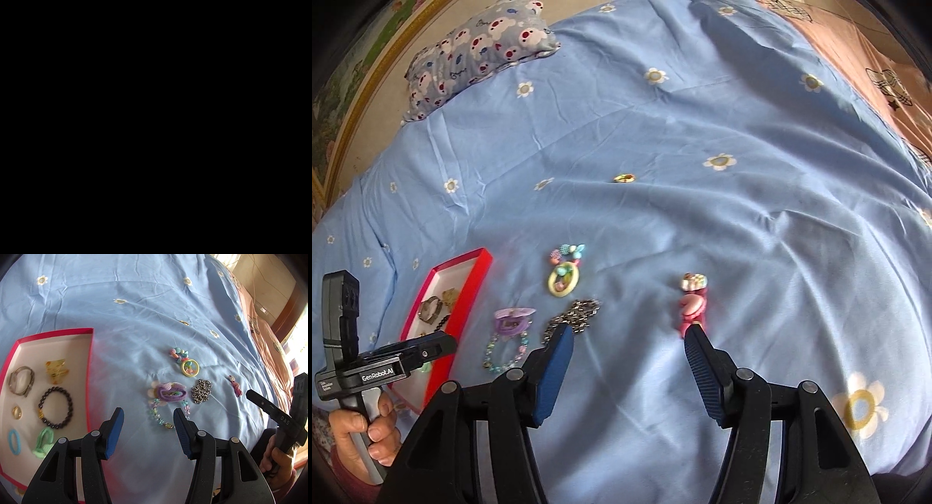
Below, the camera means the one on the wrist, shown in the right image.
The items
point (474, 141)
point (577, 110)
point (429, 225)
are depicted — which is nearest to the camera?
point (577, 110)

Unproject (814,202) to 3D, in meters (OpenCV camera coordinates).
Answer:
(0.180, -0.060, 0.171)

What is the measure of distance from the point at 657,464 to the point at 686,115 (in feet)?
1.652

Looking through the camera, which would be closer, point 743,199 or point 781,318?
point 781,318

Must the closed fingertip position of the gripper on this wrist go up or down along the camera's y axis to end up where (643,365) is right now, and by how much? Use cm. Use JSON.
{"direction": "down", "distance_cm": 3.0}

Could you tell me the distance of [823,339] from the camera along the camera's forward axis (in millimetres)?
108

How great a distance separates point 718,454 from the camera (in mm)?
97

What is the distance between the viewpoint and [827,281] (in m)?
0.130

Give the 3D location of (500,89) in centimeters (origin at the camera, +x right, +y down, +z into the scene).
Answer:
(-33.1, -45.8, 42.9)

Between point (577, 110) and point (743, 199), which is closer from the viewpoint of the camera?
point (743, 199)

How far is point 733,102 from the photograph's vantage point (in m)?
0.346

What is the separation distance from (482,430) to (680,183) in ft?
1.123

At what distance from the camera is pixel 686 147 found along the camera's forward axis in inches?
13.47

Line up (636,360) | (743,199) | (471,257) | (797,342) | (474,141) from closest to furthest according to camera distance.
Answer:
1. (797,342)
2. (636,360)
3. (743,199)
4. (471,257)
5. (474,141)

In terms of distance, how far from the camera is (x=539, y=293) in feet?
0.835

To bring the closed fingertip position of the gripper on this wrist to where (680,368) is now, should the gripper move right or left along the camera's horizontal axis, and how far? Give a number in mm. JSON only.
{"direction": "right", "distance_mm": 34}

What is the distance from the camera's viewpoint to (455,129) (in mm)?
458

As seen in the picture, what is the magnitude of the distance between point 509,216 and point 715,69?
1.762 ft

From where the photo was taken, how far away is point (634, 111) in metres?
0.413

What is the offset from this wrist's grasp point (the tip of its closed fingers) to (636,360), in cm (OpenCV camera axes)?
(0.6, 2.9, 2.6)

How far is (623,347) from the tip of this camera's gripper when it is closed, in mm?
48

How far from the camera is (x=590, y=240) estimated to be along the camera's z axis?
268 millimetres

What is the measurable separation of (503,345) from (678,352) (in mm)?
186

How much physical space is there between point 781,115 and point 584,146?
0.398 meters

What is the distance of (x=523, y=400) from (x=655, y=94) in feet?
1.728

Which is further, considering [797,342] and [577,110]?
[577,110]

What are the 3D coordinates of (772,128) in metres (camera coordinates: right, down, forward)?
(0.253, -0.238, 0.308)
